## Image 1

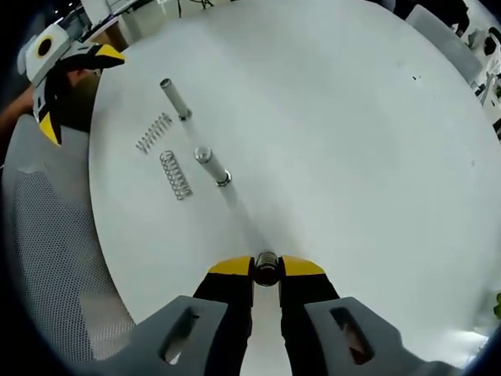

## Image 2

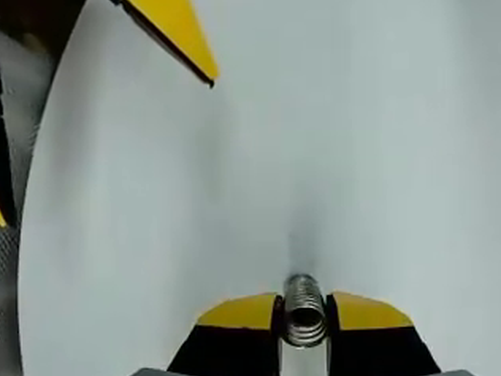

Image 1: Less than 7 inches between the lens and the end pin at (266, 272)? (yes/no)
Yes.

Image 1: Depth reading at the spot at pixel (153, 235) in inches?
Approx. 6.2 inches.

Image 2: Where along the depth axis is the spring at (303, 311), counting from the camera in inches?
Approx. 4.4 inches.

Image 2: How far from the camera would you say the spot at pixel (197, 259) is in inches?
Approx. 6.9 inches.

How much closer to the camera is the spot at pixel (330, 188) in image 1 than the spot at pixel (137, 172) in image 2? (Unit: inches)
1.3 inches.

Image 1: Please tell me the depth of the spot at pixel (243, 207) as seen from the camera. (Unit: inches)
Approx. 6.2 inches.

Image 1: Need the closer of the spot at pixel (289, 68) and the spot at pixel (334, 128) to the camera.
The spot at pixel (334, 128).

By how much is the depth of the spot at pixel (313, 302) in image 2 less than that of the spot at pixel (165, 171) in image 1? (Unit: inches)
2.3 inches.

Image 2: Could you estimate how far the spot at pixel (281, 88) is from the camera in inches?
Approx. 7.4 inches.

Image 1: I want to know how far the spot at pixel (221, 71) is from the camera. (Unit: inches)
Approx. 8.1 inches.

